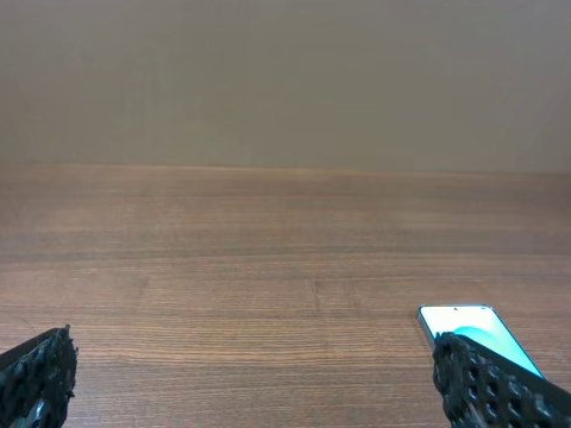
- the phone offset from gripper (L/R): right 18 centimetres
